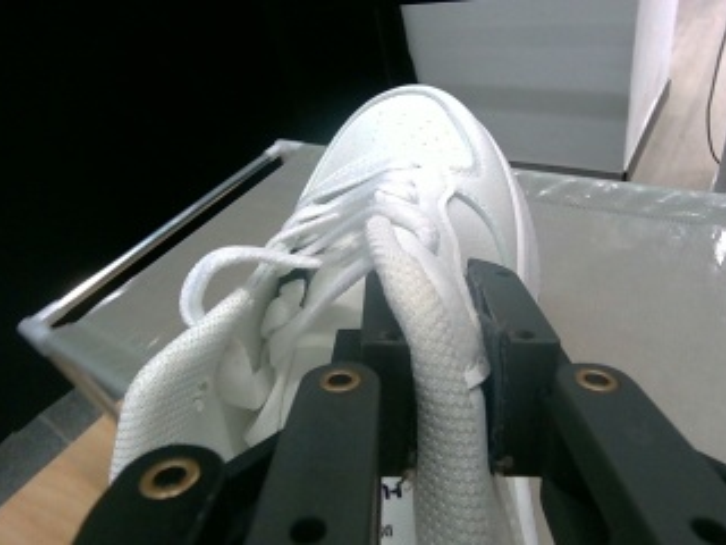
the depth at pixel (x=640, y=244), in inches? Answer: 10.5
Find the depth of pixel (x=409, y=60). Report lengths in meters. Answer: 1.699
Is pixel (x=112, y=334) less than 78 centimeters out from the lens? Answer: Yep
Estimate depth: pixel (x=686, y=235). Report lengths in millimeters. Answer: 262
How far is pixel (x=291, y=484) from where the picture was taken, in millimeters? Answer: 54
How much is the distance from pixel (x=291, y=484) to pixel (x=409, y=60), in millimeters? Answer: 1820
